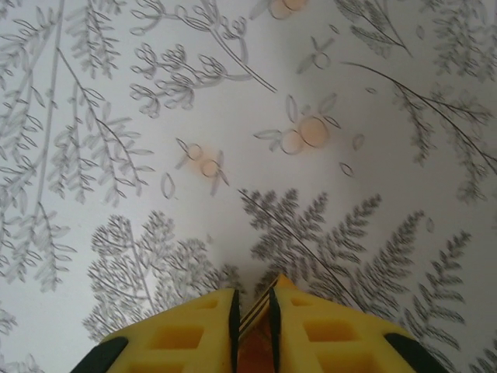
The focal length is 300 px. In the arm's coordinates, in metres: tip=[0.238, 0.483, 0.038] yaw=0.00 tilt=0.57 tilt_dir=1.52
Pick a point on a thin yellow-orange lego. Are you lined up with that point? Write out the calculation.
Thin yellow-orange lego: pixel (254, 348)
Going straight down, the gripper lands at: (252, 288)
Gap right in the picture ≈ 0.000 m
Gap up in the picture ≈ -0.020 m
Picture right, in the arm's axes = (cos(yaw), sin(yaw)) = (cos(0.00), sin(0.00)) = (1.000, 0.000)
Picture up, in the arm's axes = (-sin(yaw), cos(yaw)) = (0.000, 1.000)
Move = gap right · picture right + gap up · picture up = 0.000 · (1.000, 0.000) + (-0.020) · (0.000, 1.000) = (0.000, -0.020) m
New position = tip + move = (0.238, 0.483) + (0.000, -0.020) = (0.238, 0.463) m
Distance to move = √(0.000² + (-0.020)²) = 0.02000 m
Lined up (within 0.02 m)? 0.02000 ≥ 0.02, so no
